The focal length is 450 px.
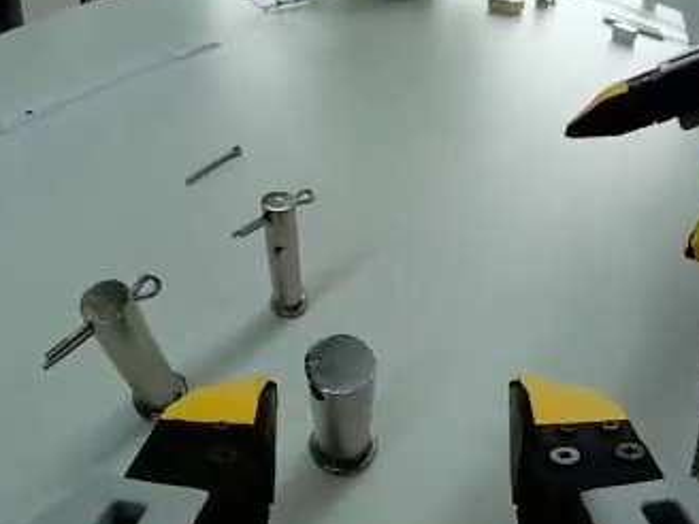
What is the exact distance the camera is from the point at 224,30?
55.3cm

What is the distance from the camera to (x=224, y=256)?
0.796ft

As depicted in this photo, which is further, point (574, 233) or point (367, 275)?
point (574, 233)

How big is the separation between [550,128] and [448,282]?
8.78 inches

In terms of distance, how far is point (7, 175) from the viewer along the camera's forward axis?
291 millimetres

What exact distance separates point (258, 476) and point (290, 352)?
123 mm

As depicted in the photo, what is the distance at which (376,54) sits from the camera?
1.584 feet

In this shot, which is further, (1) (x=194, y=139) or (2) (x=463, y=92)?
(2) (x=463, y=92)

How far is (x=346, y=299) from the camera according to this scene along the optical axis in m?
0.23

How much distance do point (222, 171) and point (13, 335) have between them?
0.18 m

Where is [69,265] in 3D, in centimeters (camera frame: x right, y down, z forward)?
(-16.5, 0.8, 23.0)

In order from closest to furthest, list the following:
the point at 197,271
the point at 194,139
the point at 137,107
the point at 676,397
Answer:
the point at 676,397, the point at 197,271, the point at 194,139, the point at 137,107

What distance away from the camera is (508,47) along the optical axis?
1.763ft

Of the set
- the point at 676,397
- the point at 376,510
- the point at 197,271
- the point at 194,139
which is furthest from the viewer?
the point at 194,139

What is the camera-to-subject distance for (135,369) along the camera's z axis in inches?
5.87

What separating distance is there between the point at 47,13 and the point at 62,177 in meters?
2.68

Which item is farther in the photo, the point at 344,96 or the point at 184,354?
the point at 344,96

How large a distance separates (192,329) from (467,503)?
0.14 m

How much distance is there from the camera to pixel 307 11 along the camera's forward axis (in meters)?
0.64

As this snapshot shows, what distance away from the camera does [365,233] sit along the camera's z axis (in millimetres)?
259

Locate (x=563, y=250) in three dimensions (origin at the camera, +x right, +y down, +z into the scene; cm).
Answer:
(12.8, -0.4, 25.0)

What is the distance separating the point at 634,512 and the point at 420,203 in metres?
0.24

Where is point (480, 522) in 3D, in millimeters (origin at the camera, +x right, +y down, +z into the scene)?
(46, 100, 144)
